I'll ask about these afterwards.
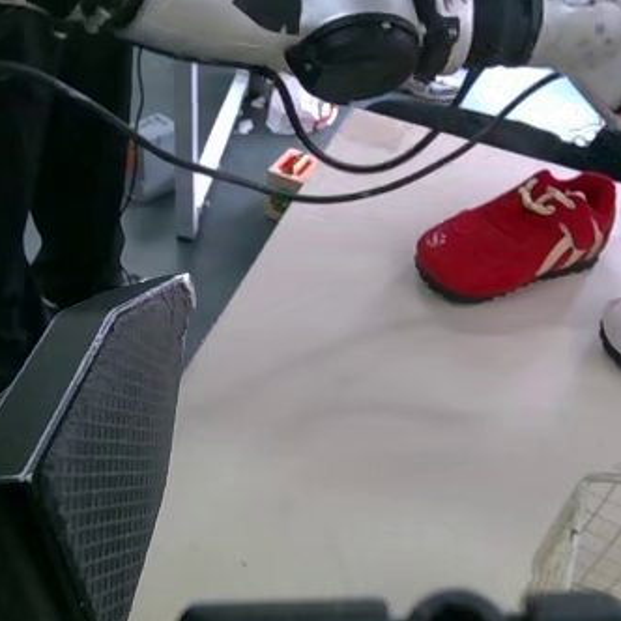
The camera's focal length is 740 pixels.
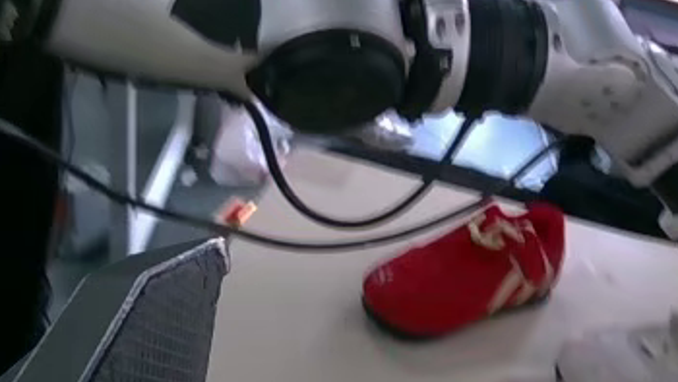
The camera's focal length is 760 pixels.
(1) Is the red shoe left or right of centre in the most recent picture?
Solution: Right.
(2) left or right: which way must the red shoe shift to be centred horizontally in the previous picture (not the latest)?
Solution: Left.
